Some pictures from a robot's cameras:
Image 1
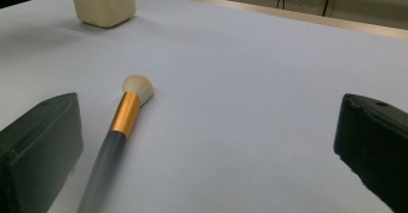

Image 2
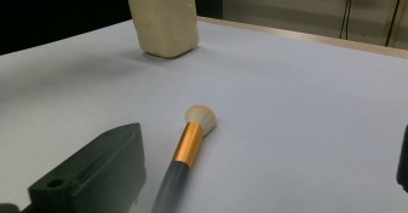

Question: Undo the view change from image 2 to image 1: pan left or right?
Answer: left

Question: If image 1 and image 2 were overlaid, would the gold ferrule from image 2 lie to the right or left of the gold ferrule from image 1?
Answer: right

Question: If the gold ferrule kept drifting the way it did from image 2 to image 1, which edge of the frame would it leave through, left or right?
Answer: left

